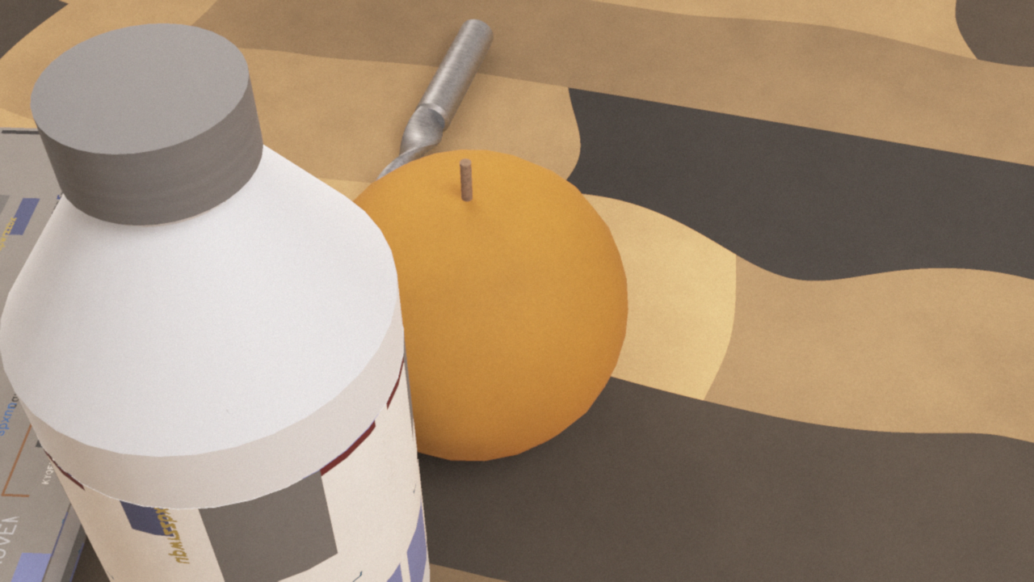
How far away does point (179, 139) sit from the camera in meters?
0.157

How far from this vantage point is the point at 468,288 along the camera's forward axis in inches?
9.72

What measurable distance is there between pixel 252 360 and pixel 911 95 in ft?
0.948

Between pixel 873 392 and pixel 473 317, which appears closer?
pixel 473 317

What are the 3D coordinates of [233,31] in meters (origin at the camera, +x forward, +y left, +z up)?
(0.421, 0.102, 0.093)

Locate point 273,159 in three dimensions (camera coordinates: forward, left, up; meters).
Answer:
(0.184, 0.038, 0.021)

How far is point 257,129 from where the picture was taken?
0.562 feet

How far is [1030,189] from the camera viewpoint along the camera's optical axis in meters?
0.362

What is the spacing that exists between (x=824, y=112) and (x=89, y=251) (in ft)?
0.910

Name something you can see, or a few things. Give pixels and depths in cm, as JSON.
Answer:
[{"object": "bottle", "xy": [209, 332], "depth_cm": 17.2}]

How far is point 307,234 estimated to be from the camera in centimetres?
18.2

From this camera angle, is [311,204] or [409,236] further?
[409,236]

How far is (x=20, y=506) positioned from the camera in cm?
26.8

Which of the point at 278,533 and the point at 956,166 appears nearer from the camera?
the point at 278,533

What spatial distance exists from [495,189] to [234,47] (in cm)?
9.7

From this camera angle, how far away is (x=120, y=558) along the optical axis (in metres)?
0.205

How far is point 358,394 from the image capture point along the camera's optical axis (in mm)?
188

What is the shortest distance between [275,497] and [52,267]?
1.94 inches
